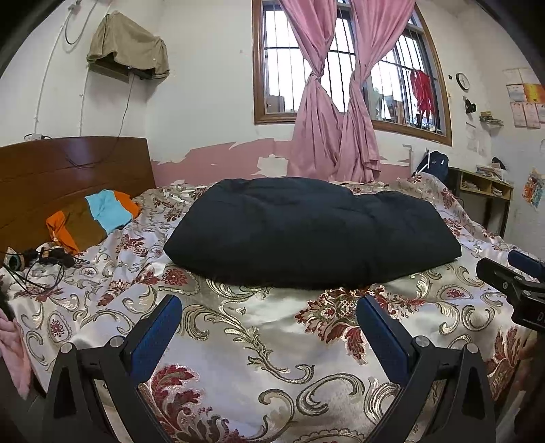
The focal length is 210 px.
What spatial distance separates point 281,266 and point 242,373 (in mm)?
159

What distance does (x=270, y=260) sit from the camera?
30.2 cm

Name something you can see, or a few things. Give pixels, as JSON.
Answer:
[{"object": "wooden headboard", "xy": [58, 170]}]

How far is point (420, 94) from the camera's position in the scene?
1164 millimetres

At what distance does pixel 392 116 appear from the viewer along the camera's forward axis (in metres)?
1.295

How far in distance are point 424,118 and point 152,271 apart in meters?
2.138

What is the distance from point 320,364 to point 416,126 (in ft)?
6.423

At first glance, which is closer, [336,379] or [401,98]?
[336,379]

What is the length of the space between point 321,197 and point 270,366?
0.294 m

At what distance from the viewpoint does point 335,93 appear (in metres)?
1.265

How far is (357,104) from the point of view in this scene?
1.217m

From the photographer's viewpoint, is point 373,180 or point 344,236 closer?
point 344,236

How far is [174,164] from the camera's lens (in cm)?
146.9

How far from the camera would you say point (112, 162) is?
3.108ft

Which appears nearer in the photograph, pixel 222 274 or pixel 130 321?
pixel 130 321

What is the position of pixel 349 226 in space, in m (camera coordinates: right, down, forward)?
(0.126, -0.017, 0.315)

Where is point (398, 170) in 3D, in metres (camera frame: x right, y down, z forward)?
(1.030, -0.533, 1.406)

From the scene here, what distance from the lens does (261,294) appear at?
30.6cm
